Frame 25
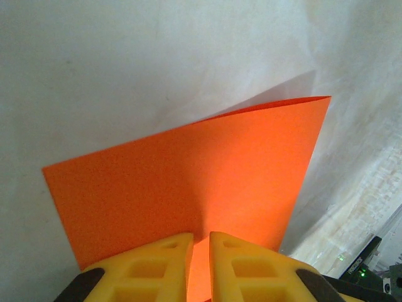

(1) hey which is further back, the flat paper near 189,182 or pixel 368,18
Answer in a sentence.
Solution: Pixel 368,18 is the more distant one.
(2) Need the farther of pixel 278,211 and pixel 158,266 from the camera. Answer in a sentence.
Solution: Pixel 278,211 lies farther out.
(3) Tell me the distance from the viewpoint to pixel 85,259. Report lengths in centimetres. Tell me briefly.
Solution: Approximately 6.6 centimetres.
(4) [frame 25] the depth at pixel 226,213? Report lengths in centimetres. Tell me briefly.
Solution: About 9.8 centimetres.
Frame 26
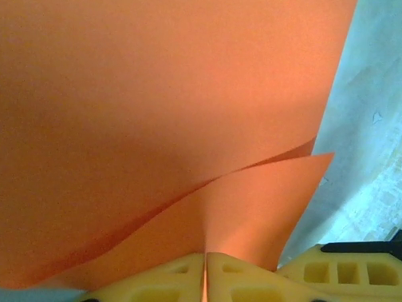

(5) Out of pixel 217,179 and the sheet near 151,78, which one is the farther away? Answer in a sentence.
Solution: Pixel 217,179, it's more distant.
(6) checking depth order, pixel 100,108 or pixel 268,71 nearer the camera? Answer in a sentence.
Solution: I'd say pixel 100,108.
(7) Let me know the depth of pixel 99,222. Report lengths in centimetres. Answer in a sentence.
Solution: It's 6.3 centimetres away.
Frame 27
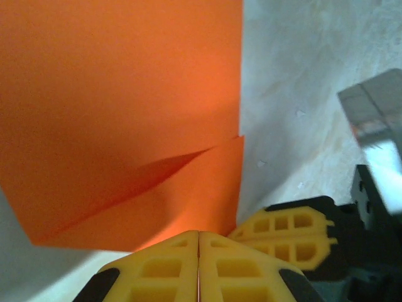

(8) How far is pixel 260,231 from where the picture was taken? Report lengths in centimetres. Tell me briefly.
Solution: About 15.0 centimetres from the camera.
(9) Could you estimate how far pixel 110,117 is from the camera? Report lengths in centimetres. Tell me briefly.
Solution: 8.1 centimetres.
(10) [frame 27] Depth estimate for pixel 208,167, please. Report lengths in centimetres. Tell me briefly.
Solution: Maybe 12.0 centimetres.
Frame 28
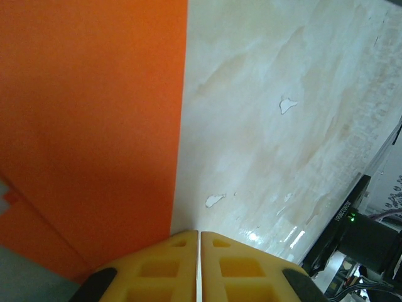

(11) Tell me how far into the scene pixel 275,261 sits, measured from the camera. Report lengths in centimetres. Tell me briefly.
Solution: Roughly 6.8 centimetres from the viewpoint.
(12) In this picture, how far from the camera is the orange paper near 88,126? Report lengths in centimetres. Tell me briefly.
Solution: Around 5.0 centimetres.
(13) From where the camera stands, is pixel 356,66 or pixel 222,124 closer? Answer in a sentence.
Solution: The nearer one is pixel 222,124.
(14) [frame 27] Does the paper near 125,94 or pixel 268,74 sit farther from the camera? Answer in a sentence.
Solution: I'd go with pixel 268,74.
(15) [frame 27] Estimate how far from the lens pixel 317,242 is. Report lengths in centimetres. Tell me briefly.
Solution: 11.7 centimetres or so.
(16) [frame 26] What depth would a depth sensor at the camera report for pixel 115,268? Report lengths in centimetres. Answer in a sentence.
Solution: It's about 7.1 centimetres away.
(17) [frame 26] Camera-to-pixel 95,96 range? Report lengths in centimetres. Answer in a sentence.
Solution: I'd say 5.2 centimetres.
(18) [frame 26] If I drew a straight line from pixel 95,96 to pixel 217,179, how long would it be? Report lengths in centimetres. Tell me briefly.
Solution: Estimated: 4.1 centimetres.
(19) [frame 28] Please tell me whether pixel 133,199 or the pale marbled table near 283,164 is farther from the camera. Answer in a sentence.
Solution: I'd go with the pale marbled table near 283,164.
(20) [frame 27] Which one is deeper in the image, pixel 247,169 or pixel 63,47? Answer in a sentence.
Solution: Pixel 247,169 is further.
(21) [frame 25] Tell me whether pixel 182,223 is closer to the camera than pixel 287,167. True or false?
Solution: true
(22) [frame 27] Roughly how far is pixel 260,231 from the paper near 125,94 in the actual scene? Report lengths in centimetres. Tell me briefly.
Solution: Somewhere around 11.4 centimetres.
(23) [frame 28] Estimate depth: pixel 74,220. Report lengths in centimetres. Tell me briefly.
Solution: About 5.6 centimetres.
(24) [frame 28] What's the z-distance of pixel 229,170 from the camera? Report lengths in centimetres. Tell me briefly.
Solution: Roughly 9.5 centimetres.
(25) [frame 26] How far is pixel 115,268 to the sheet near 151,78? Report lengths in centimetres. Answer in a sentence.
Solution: I get 4.3 centimetres.
